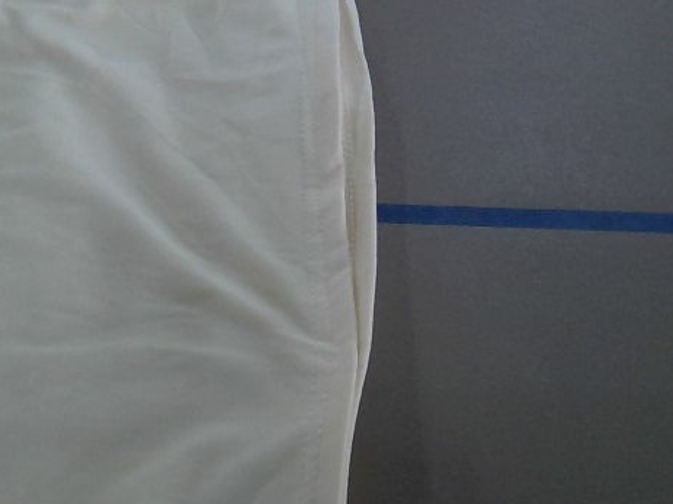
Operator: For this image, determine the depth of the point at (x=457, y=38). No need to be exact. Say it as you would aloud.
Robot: thirty-five centimetres
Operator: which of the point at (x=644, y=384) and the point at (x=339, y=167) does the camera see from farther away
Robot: the point at (x=339, y=167)
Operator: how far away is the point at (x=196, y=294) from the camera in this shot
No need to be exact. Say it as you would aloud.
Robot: thirty centimetres
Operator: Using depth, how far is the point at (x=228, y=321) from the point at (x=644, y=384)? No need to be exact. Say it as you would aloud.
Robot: eighteen centimetres
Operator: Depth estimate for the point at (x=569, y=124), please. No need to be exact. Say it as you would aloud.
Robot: thirty-three centimetres
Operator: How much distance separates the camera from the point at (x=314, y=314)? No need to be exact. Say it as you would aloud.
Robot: twenty-nine centimetres
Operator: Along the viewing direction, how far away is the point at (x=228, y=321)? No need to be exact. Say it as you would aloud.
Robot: twenty-nine centimetres
